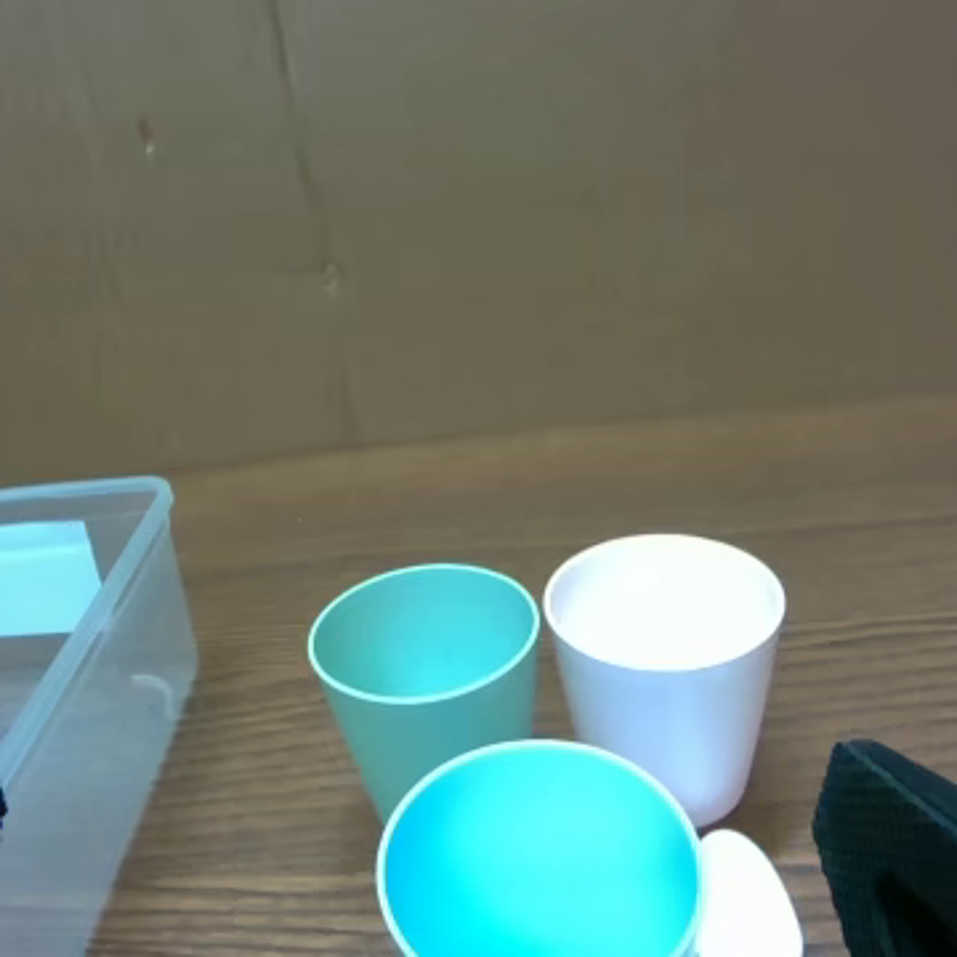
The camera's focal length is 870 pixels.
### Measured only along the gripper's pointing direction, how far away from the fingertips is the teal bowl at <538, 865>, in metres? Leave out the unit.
0.103

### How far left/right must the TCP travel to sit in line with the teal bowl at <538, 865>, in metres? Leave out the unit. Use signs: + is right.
0.039

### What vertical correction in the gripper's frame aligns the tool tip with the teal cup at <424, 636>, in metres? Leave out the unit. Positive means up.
-0.123

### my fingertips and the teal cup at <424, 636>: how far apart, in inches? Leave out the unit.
9.4

